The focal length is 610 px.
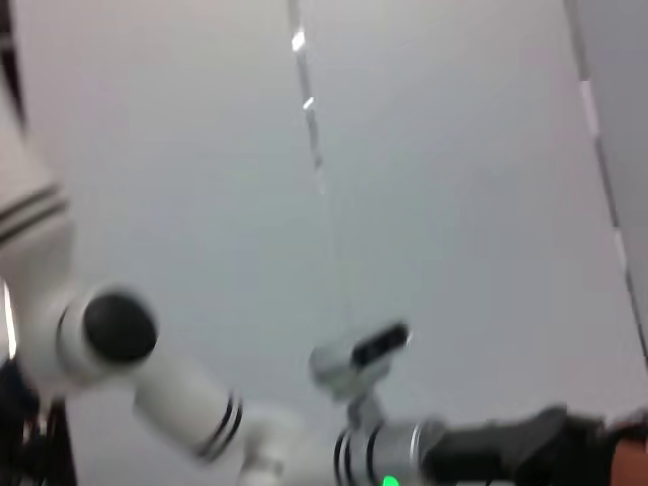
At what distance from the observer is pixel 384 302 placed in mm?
859

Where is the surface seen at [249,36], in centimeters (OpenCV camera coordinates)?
(-11.6, -29.5, 87.6)

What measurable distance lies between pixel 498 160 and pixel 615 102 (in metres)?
0.194

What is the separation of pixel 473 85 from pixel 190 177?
0.429 meters

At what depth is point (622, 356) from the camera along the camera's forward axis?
0.882 meters

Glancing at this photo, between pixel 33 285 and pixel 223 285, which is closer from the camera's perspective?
pixel 33 285

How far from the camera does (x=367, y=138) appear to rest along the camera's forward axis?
34.63 inches

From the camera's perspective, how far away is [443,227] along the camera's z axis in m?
0.877

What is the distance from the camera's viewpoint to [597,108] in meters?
0.932

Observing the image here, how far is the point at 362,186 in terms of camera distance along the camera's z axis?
87.2 centimetres

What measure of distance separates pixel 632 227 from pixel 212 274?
604mm

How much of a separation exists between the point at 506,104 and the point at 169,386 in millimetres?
629

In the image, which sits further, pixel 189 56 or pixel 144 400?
pixel 189 56

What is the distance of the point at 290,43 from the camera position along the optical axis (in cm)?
88.2

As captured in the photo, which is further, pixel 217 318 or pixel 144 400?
pixel 217 318

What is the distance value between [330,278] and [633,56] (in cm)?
53.7

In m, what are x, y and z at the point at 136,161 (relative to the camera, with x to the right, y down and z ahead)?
(-0.267, -0.114, 0.845)

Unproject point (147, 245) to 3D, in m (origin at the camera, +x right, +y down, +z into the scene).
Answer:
(-0.250, 0.001, 0.837)

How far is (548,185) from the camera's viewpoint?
898 mm

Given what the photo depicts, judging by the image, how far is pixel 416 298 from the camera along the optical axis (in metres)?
0.863

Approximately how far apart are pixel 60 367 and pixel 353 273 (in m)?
0.435
